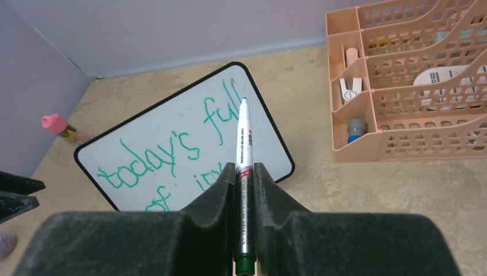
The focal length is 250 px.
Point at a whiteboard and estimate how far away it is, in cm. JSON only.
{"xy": [153, 162], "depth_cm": 39.2}
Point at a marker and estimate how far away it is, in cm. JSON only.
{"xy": [244, 155], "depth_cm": 15.1}
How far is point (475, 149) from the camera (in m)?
0.373
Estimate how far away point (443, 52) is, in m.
0.428
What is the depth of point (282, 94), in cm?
57.1
